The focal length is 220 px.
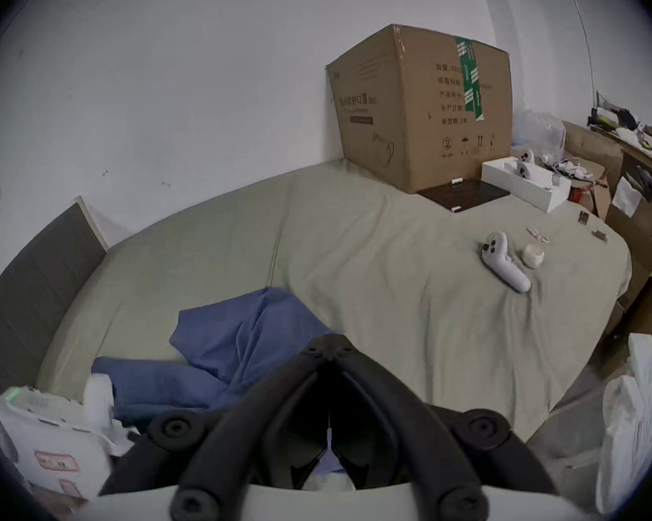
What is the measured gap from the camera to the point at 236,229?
0.630m

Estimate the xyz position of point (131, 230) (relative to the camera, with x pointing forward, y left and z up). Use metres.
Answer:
(0.926, 1.091, 0.149)

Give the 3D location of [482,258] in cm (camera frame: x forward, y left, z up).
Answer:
(34.6, -29.0, -0.1)

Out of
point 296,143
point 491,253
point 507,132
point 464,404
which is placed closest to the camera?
point 464,404

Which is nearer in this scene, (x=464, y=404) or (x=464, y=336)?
(x=464, y=404)

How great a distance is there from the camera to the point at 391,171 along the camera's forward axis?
0.659 metres

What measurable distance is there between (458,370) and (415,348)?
6.3 cm

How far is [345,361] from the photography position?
0.083 m

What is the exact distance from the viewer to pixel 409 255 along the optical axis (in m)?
0.397

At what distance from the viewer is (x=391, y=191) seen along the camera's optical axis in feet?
2.058

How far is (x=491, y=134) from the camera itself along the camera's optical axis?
53.5 centimetres

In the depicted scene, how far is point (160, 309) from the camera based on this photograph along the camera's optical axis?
405 millimetres

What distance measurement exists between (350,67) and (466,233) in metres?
0.711

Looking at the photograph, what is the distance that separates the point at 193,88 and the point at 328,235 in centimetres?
94.0

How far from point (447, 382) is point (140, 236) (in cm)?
125.8

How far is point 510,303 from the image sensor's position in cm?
26.3

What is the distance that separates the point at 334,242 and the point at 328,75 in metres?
0.897

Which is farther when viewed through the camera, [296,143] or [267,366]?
[296,143]

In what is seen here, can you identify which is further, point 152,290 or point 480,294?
point 152,290

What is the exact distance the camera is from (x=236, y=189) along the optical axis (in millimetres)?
980

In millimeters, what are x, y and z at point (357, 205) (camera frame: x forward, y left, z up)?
(593, -88, 152)

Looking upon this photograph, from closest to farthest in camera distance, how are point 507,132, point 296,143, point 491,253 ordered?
point 491,253 < point 507,132 < point 296,143

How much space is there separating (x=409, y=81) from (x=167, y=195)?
3.727 feet
